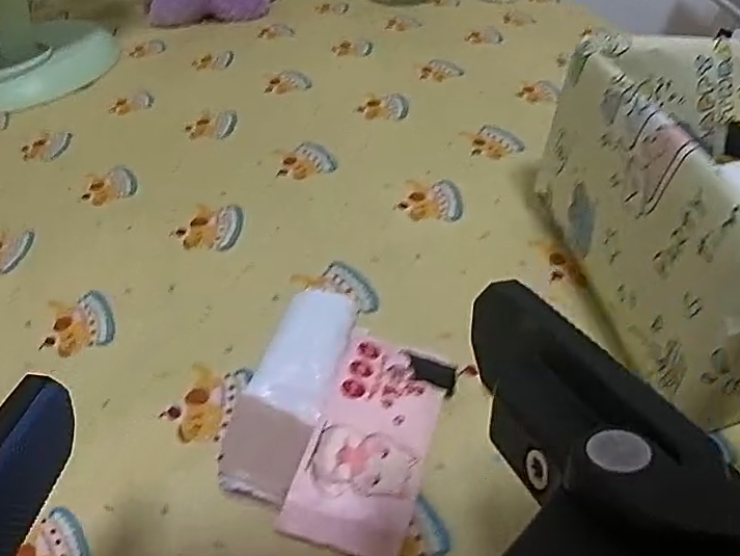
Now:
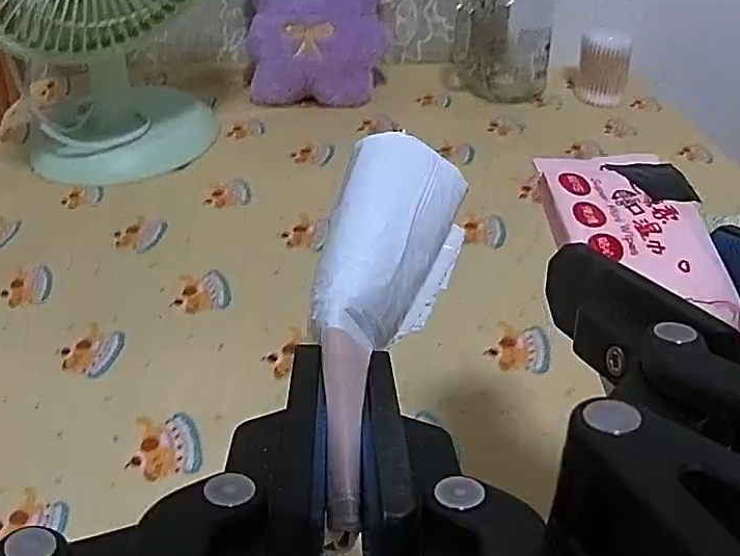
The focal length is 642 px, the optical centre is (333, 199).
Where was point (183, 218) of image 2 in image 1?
[88, 127]
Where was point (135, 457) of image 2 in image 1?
[49, 338]
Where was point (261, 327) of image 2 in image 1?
[168, 208]
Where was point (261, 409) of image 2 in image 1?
[167, 278]
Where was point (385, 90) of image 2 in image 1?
[282, 4]
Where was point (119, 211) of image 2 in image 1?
[26, 130]
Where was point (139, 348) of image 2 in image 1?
[49, 241]
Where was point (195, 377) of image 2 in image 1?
[105, 259]
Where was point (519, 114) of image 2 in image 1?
[417, 13]
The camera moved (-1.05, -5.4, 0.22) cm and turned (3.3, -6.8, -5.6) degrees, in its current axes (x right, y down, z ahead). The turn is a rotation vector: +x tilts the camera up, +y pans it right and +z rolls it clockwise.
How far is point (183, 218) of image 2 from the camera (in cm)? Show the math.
Same point in image 1: (88, 127)
Lens distortion: too large to triangulate
Depth by eye ≈ 45.2 cm
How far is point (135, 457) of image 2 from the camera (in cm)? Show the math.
Same point in image 1: (49, 338)
Lens distortion: too large to triangulate
Depth by eye ≈ 27.6 cm
